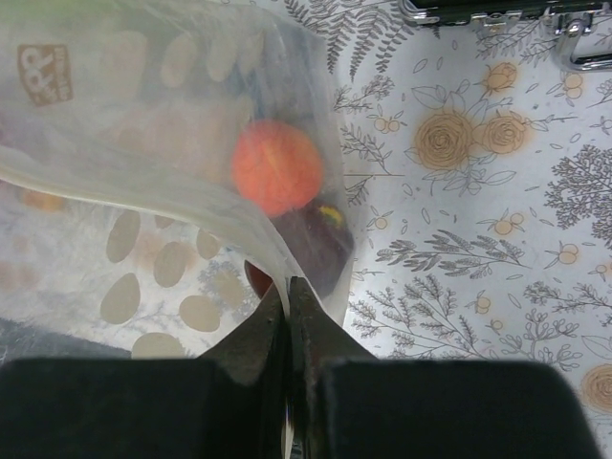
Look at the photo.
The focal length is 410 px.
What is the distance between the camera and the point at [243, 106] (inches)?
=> approx. 11.6 in
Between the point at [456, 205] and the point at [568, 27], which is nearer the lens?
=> the point at [568, 27]
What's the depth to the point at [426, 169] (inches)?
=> approx. 12.5 in
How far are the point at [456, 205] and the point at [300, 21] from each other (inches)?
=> approx. 7.3 in
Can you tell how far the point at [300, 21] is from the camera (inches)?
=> approx. 12.7 in
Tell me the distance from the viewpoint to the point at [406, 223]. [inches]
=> approx. 12.9 in
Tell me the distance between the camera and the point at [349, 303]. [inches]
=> approx. 13.9 in
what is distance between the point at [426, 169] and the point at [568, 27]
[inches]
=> approx. 4.7 in
